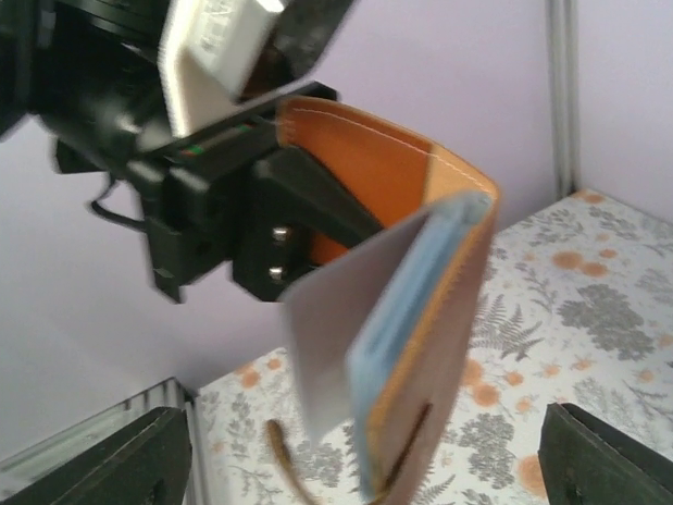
Distance from the claw tips to the card holder at (400,173) is estimated at 8.6 cm.
